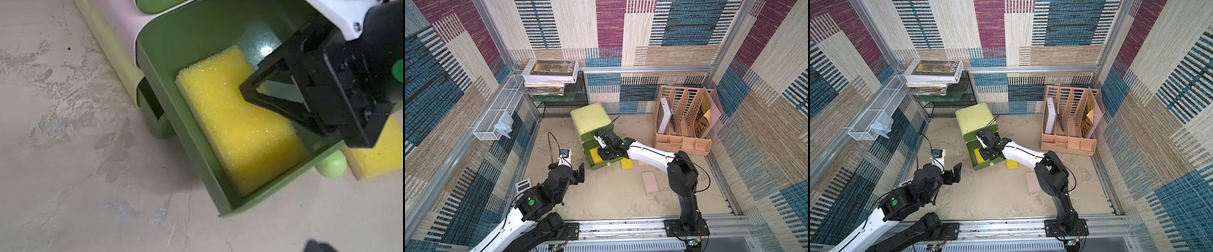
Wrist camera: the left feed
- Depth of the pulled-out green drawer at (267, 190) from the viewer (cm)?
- ~25.3 cm
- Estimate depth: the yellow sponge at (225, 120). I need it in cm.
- ~29.5 cm
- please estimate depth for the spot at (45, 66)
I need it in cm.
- ~40.3 cm
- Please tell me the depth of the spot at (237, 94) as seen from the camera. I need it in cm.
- ~30.5 cm
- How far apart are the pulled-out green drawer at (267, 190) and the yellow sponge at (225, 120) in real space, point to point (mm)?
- ~68 mm
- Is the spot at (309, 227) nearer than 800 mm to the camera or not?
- yes
